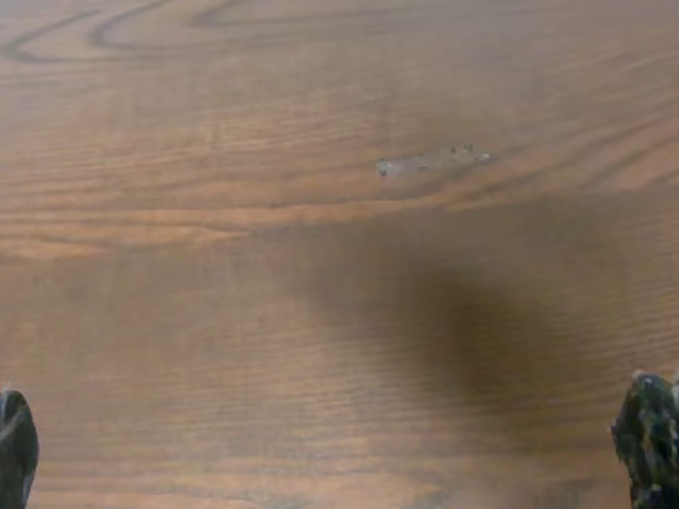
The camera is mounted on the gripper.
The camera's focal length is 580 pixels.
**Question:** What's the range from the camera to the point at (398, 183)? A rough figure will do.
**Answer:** Somewhere near 429 mm.

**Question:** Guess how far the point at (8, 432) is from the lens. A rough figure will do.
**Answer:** It's about 86 mm away.

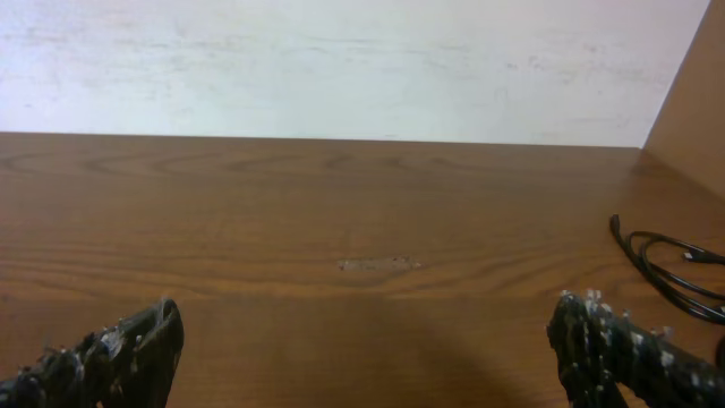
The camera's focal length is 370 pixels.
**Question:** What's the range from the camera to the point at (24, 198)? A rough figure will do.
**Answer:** Somewhere near 427 mm.

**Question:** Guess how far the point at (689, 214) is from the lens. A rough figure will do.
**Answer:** It's about 469 mm away.

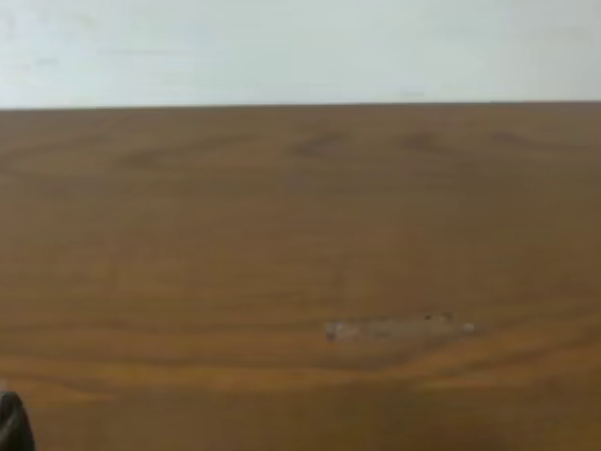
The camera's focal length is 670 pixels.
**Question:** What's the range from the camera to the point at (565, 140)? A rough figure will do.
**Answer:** Somewhere near 541 mm.

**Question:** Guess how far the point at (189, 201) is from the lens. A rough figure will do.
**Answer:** It's about 479 mm away.

